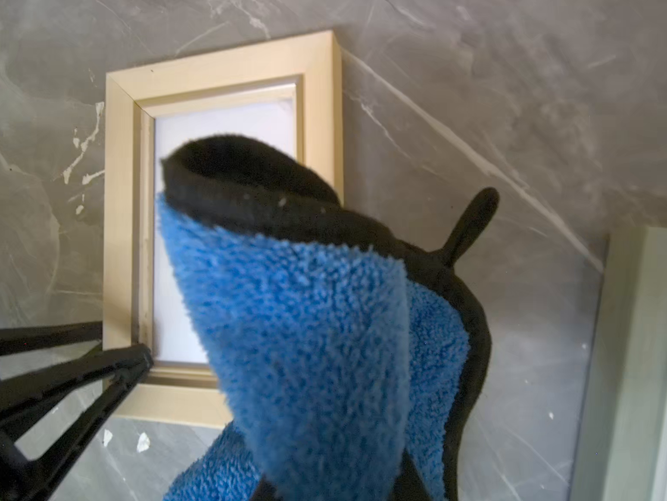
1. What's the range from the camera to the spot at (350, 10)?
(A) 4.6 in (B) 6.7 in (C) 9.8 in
B
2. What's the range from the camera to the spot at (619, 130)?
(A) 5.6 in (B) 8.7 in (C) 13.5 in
A
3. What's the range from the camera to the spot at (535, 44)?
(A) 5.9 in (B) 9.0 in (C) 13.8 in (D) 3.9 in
A
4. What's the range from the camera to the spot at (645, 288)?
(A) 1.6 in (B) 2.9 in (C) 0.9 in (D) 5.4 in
D
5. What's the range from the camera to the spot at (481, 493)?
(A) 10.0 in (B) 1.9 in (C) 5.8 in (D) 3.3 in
C
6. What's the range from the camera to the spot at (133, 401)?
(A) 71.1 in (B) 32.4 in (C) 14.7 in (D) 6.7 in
D
